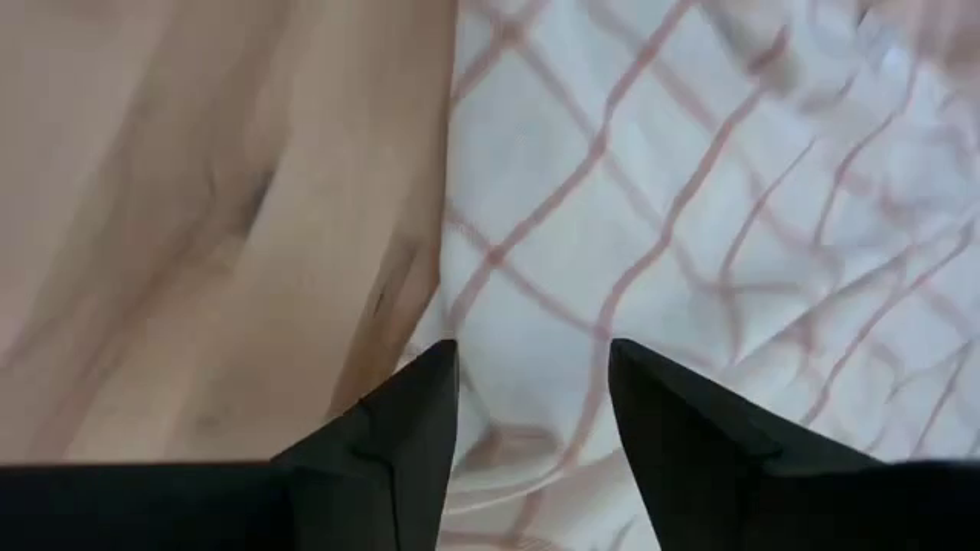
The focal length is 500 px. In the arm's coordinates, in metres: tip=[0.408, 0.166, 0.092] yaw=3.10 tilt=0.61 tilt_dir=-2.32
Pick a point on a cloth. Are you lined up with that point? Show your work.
Cloth: pixel (712, 161)
Going straight down, the gripper lands at: (419, 351)
Offset right in the picture ≈ 0.158 m
Offset up in the picture ≈ 0.098 m
Picture right, in the arm's axes = (cos(yaw), sin(yaw)) = (cos(3.10), sin(3.10)) = (-0.999, 0.042)
Picture up, in the arm's axes = (-sin(yaw), cos(yaw)) = (-0.042, -0.999)
Move = offset right × picture right + offset up × picture up = 0.158 × (-0.999, 0.042) + 0.098 × (-0.042, -0.999) = (-0.162, -0.091) m
Target = tip + move = (0.408, 0.166) + (-0.162, -0.091) = (0.246, 0.075) m
Length of the move = √((-0.162)² + (-0.091)²) = 0.186 m
Lined up (within 0.02 m)? 0.186 ≥ 0.02, so no
